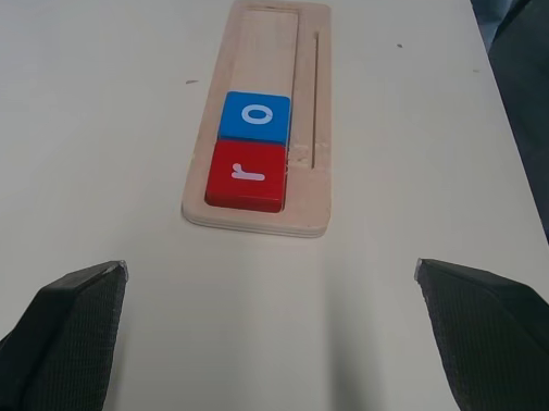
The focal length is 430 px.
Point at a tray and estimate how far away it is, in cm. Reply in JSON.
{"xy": [266, 44], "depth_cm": 24.1}
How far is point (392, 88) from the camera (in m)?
0.226
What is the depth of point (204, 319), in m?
0.152
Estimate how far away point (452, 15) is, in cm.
26.9
